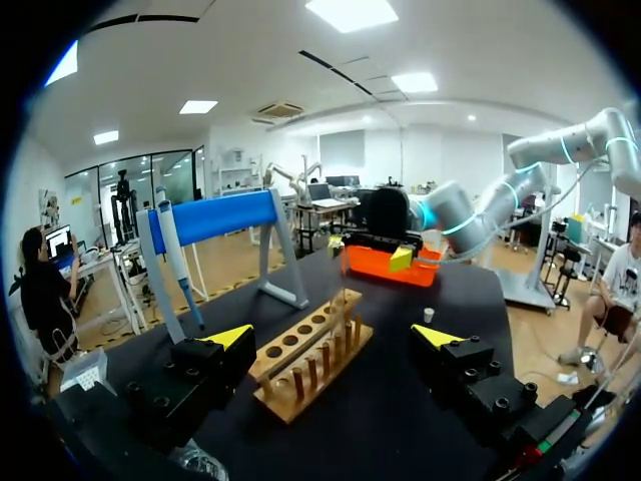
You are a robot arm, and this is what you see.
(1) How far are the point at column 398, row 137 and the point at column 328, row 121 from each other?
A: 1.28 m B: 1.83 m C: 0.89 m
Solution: B
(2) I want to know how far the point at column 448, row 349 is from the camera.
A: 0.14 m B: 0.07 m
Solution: B
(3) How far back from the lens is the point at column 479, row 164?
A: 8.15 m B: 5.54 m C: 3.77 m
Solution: C
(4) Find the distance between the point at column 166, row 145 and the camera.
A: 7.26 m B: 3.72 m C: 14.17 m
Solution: B
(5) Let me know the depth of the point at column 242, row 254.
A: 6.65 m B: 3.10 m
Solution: B
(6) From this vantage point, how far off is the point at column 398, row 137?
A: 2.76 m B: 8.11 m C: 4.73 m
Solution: C
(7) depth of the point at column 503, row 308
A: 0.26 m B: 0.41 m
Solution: B
